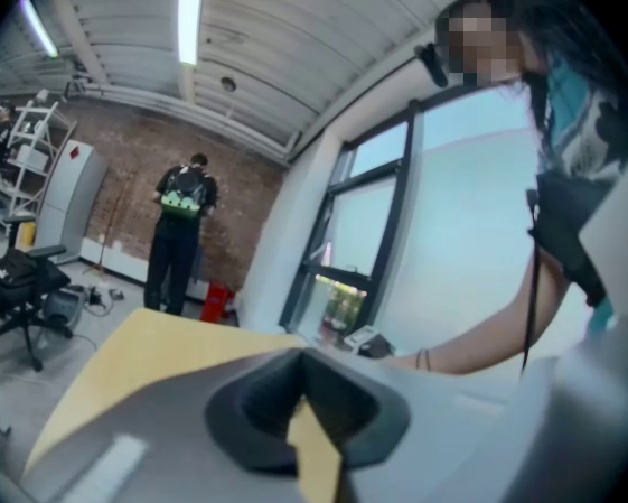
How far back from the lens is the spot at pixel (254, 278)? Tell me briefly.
Approximately 2.07 metres.

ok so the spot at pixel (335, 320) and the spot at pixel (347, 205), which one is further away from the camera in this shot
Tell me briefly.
Probably the spot at pixel (347, 205).

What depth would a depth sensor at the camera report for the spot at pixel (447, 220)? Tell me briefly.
0.78 metres, roughly.

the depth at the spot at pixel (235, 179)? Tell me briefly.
Estimated at 2.42 metres.

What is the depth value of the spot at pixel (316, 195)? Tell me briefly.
Looks like 1.80 metres.

